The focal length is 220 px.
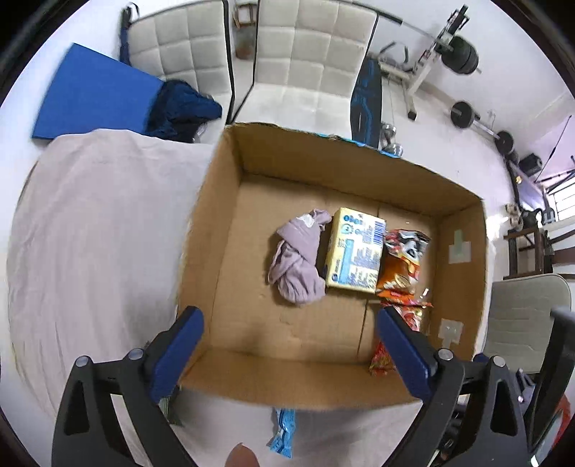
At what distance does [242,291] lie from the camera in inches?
10.45

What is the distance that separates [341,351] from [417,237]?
182 millimetres

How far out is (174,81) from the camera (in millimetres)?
562

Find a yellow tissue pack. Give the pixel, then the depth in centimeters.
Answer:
[356, 252], 24.7 centimeters

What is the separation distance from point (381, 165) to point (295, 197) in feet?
0.399

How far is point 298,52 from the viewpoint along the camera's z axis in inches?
22.26

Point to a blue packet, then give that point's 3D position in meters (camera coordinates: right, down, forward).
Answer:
[284, 428], at (-0.007, 0.253, 0.218)

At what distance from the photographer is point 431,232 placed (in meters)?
0.302

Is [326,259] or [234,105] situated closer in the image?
[326,259]

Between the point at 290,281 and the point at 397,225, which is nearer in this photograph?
the point at 290,281

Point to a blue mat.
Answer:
(93, 93)

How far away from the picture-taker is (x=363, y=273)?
24.1cm

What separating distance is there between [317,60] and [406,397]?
0.910m

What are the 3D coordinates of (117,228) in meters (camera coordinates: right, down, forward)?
(-0.263, -0.020, 0.260)

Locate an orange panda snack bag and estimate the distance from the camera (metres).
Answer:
(403, 262), 0.245 metres

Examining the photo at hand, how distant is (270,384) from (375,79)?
63.47 inches

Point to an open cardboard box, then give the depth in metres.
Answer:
[223,273], 0.266 metres

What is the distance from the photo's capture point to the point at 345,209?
0.256 metres

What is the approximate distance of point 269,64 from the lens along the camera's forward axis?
0.618 meters

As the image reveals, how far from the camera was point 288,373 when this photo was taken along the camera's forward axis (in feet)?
0.710

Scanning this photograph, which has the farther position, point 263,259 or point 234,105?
point 234,105

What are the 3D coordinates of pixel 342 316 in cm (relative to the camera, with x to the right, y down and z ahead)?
(6.9, 9.9, 27.2)

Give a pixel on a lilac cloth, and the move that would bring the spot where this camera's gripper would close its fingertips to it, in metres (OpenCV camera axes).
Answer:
[298,259], offset (0.011, -0.014, 0.121)
